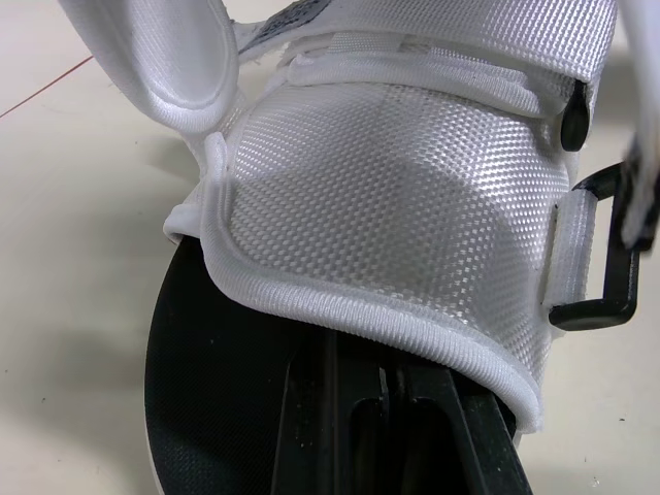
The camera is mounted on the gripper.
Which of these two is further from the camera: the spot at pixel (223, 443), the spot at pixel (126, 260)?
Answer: The spot at pixel (126, 260) is farther.
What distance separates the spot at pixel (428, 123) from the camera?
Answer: 7.6 cm, roughly.
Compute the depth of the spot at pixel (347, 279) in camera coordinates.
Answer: It's about 6.3 cm away.
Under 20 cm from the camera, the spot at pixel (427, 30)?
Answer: Yep
